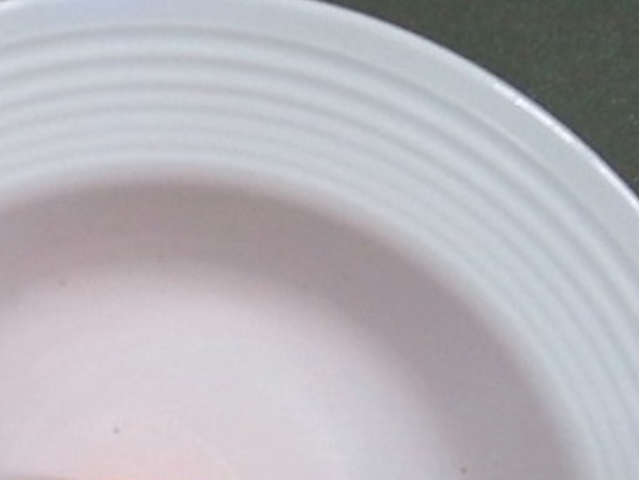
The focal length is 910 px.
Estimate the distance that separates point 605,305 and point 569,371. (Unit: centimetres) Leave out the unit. 1.3
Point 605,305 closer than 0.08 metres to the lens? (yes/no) No.
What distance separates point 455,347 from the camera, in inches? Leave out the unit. 6.7
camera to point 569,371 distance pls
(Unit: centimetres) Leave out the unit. 16.9
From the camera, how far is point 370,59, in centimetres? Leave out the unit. 16.0
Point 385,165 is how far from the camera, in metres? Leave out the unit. 0.162
